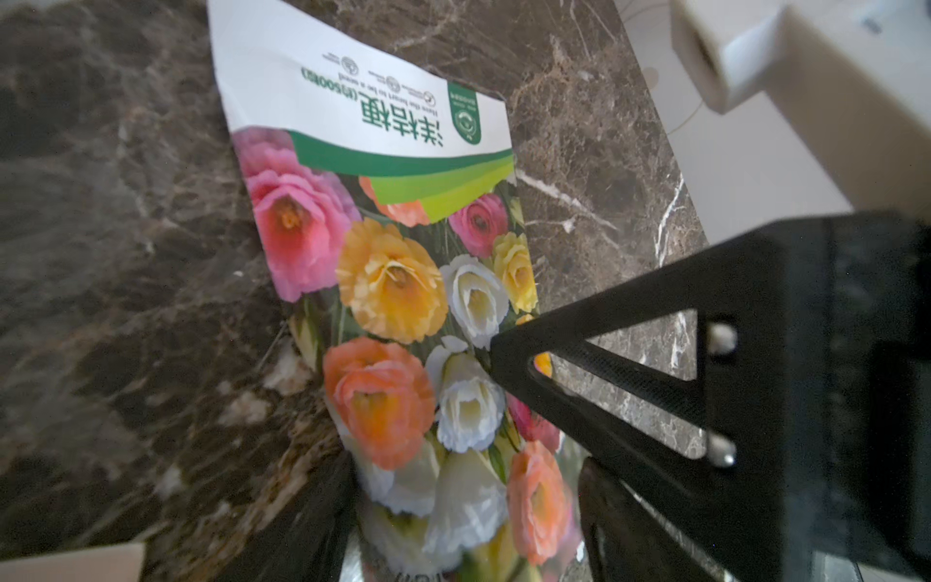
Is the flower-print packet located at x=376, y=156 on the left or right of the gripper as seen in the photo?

The answer is left.

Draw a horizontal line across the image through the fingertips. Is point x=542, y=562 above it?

No.

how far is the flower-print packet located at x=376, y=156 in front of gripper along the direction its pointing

About 5.9 centimetres along the axis.

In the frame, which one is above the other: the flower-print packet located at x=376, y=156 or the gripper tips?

In the frame, the flower-print packet located at x=376, y=156 is above the gripper tips.

